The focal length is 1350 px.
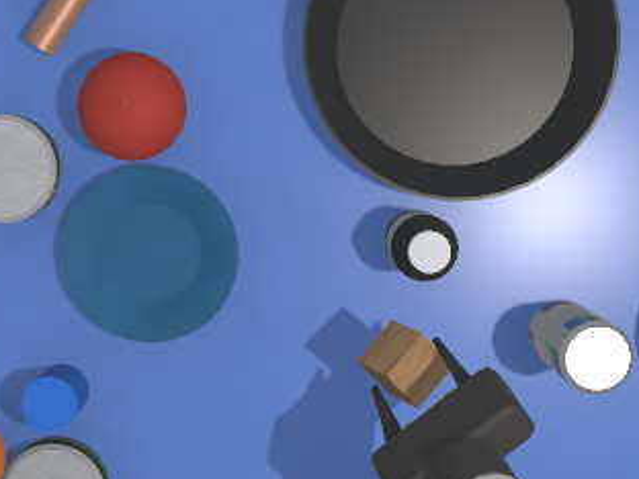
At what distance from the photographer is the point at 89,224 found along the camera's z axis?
106.9 centimetres

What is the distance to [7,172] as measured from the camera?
1042 millimetres

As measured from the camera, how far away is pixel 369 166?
1.039m

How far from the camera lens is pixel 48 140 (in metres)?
1.046

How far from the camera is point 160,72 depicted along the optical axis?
1.013 metres

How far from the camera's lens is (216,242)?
1.073 meters

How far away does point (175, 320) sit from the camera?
1.075 metres

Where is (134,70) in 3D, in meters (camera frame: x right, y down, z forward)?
(-0.138, -0.125, 1.004)

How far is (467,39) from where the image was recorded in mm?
1073

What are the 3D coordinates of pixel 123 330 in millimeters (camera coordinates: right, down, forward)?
(-156, 73, 1070)

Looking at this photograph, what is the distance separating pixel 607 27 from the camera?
41.02 inches
